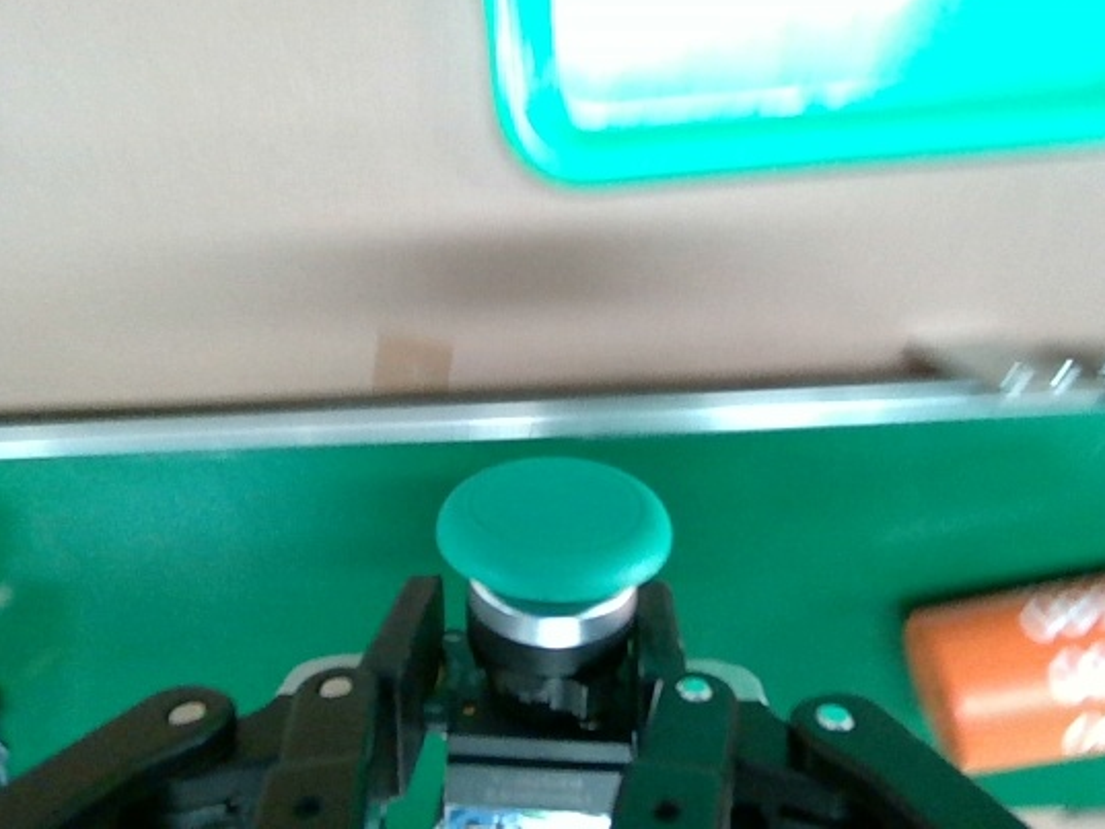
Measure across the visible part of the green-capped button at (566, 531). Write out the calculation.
Physical span: about 3.9 cm
Endpoints: (437, 531), (669, 531)
Apparent span = 669 - 437 = 232 px
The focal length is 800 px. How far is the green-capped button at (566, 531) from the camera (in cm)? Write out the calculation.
Depth = focal length * physical span / apparent span = 800 * 3.9 / 232 = 13.4 cm
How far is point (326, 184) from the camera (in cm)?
29.2
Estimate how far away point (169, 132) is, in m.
0.29
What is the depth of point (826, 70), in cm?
27.9
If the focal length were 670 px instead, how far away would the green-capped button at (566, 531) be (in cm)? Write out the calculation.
Depth = focal length * physical span / apparent span = 670 * 3.9 / 232 = 11.3 cm
